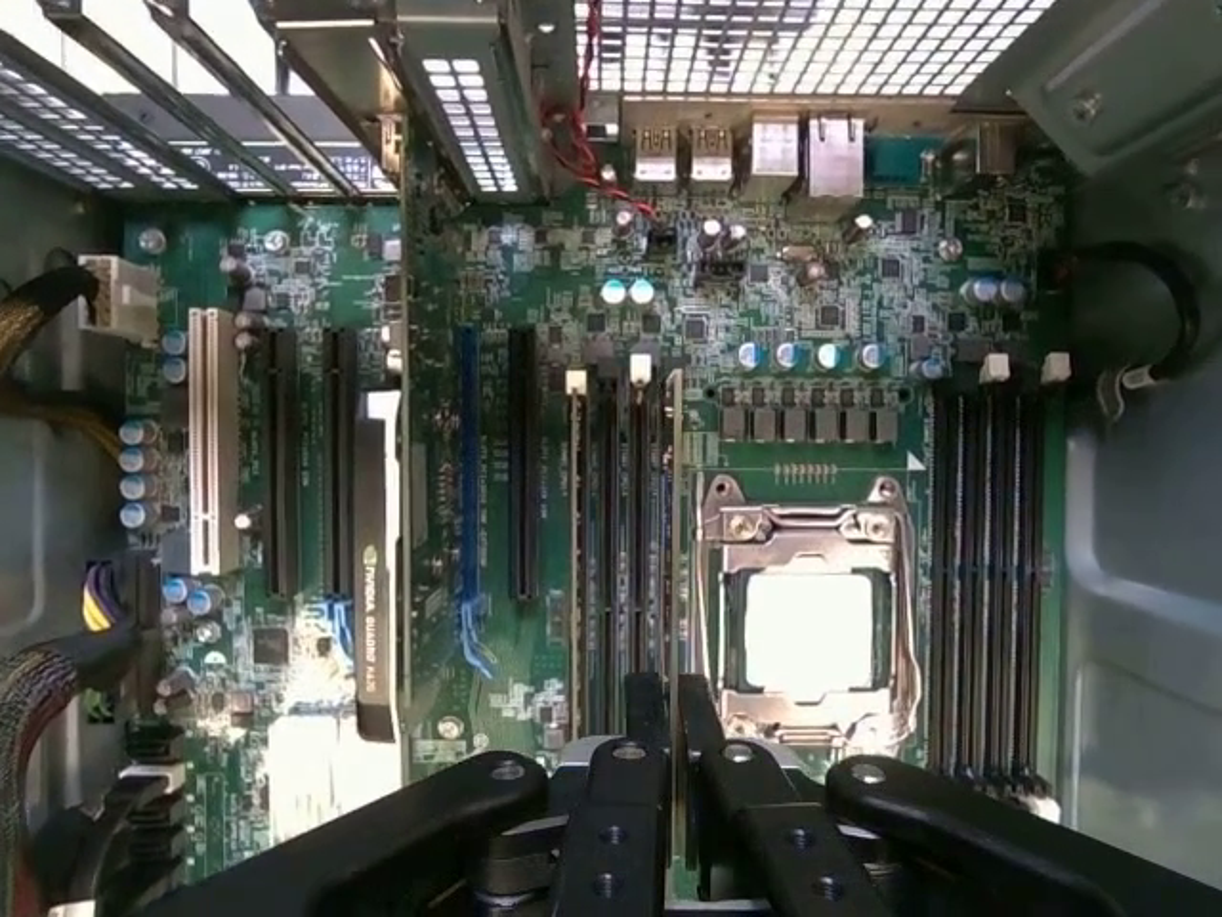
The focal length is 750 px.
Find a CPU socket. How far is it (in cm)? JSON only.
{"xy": [804, 587], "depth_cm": 25.2}
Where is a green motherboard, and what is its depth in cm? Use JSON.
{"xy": [600, 363], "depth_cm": 23.1}
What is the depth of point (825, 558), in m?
0.252
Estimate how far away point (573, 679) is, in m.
0.255
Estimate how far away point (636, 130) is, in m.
0.234
